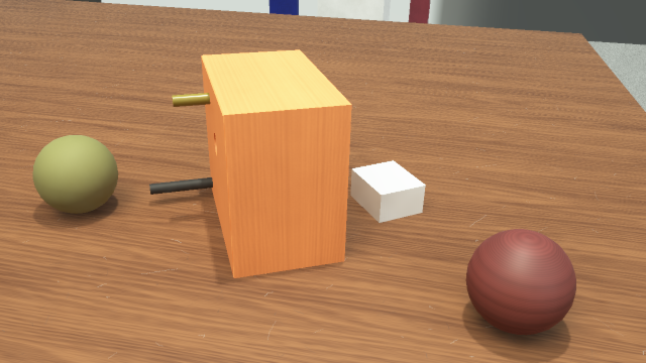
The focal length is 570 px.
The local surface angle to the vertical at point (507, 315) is 6°.
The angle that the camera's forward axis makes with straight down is 62°.
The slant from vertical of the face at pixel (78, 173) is 25°.
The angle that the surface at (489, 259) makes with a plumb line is 39°.
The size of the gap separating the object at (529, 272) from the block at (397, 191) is 7.1 centimetres.
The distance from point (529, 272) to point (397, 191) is 10.6 centimetres.
